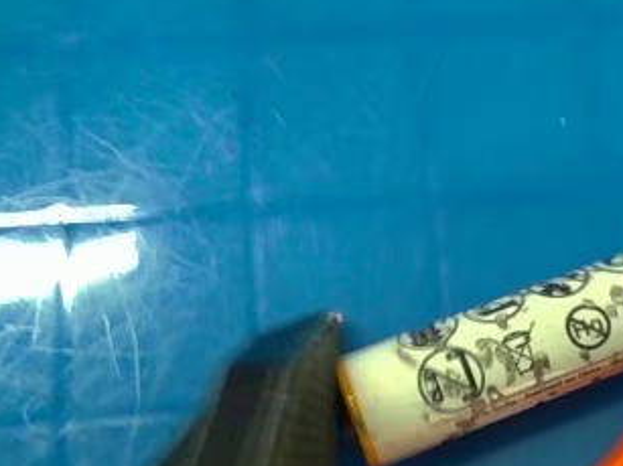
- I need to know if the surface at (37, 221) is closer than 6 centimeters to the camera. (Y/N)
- N.
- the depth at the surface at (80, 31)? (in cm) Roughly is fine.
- 12 centimeters.
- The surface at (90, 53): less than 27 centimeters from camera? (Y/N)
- Y.
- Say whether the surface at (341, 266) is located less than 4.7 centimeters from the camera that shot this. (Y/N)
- N.
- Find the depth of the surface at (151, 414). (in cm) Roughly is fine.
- 10 centimeters.
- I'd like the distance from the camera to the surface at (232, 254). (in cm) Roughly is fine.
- 11 centimeters.
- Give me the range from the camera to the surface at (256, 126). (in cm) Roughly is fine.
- 11 centimeters.
